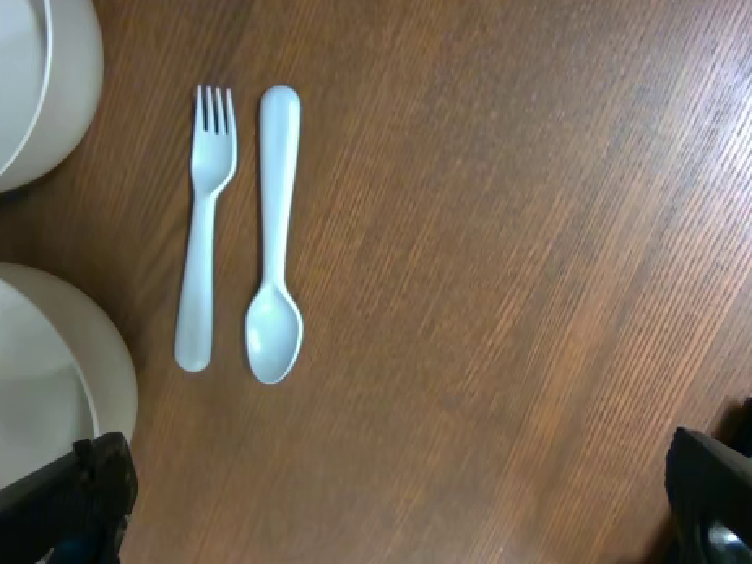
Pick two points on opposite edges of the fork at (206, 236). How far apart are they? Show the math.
Real size ≈ 16.2 cm
Endpoints: (195, 371), (219, 88)
Size in the image = √((219 − 195)² + (371 − 88)²) = 284 px
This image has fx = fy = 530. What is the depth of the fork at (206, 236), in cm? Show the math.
Depth = focal length × real size ÷ size in the image = 530 × 16.2 ÷ 284 = 30.2 cm
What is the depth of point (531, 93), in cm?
26.7
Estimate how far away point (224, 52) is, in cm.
28.4
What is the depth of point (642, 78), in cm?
25.9
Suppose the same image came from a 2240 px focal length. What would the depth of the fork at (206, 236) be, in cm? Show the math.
Depth = focal length × real size ÷ size in the image = 2240 × 16.2 ÷ 284 = 127.8 cm
